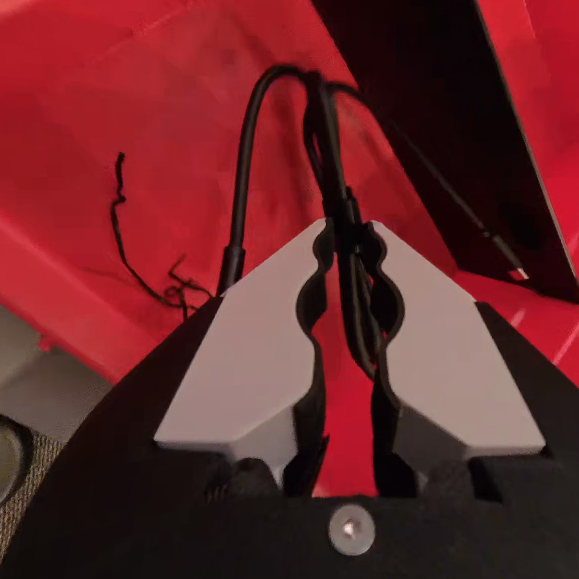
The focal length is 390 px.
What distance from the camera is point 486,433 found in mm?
62

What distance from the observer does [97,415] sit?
0.247 ft

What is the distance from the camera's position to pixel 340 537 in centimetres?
5.3

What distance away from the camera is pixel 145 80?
0.14 m

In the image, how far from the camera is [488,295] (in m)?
0.20

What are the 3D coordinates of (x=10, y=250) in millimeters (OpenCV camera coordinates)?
(-64, -10, 103)

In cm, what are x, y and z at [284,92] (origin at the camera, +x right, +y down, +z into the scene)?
(0.0, -8.5, 16.2)

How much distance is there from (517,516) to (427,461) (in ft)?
0.07

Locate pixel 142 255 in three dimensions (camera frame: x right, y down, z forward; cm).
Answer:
(-5.3, -1.4, 15.7)

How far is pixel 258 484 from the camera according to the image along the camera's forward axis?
0.06 metres

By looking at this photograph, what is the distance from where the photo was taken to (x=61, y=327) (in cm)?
11.1

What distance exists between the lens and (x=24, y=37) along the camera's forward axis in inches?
4.12

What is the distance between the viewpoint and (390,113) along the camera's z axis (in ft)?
0.55
